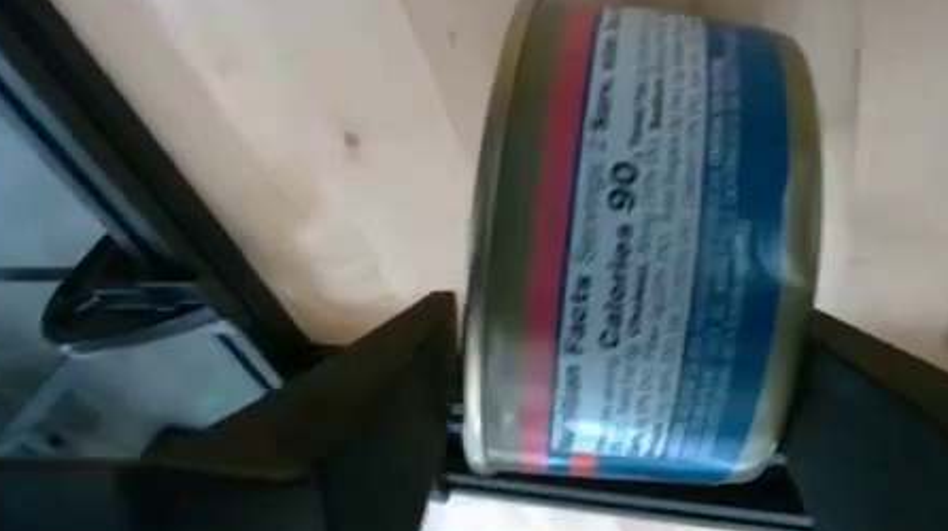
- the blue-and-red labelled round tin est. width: 4 cm
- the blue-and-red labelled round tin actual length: 7 cm
